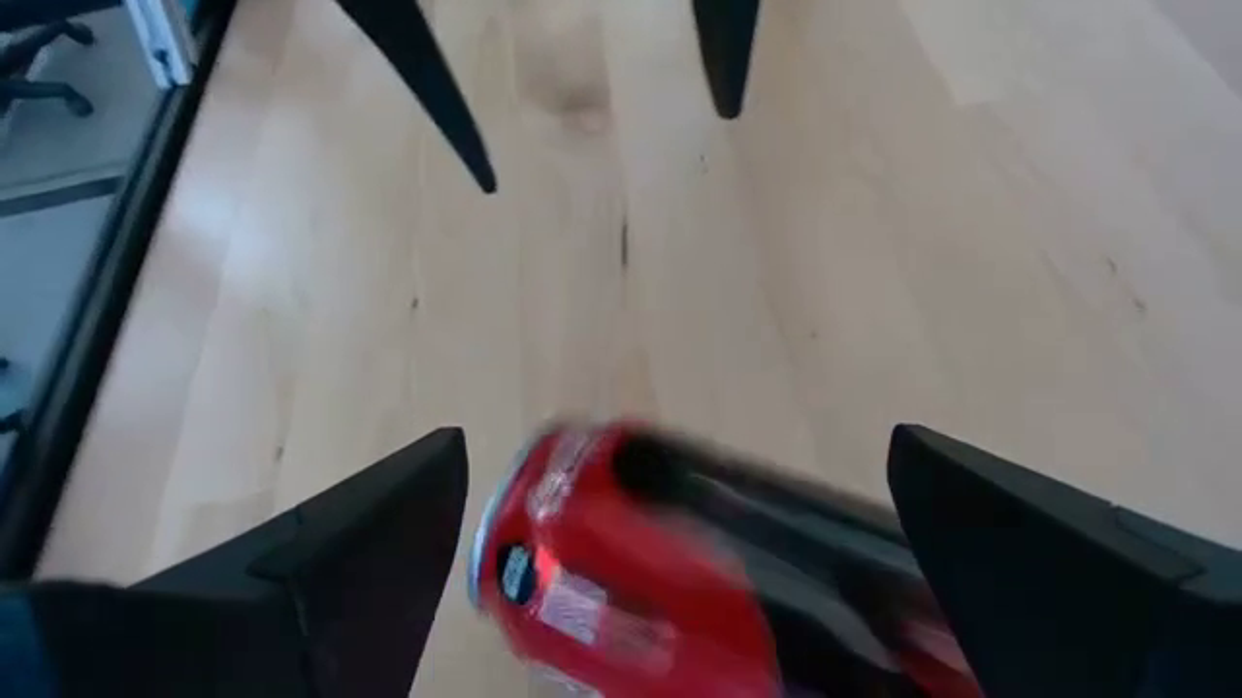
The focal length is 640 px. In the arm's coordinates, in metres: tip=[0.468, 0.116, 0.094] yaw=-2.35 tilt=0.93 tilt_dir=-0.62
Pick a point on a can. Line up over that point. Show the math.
Can: pixel (621, 565)
Where the gripper would land: (700, 509)
Error right in the image: about -0.016 m
Error up in the image: about -0.011 m
Image right, in the arm's axes = (cos(yaw), sin(yaw)) = (cos(-2.35), sin(-2.35)) = (-0.703, -0.711)
Image up, in the arm's axes = (-sin(yaw), cos(yaw)) = (0.711, -0.703)
Move = error right * image right + error up * image up = -0.016 * (-0.703, -0.711) + (-0.011) * (0.711, -0.703) = (0.003, 0.019) m
Goal = tip + move = (0.468, 0.116) + (0.003, 0.019) = (0.471, 0.135) m
Distance to move = sqrt(0.003^2 + 0.019^2) = 0.019 m
Lined up to begin with (within 0.02 m)? 0.019 < 0.02, so yes
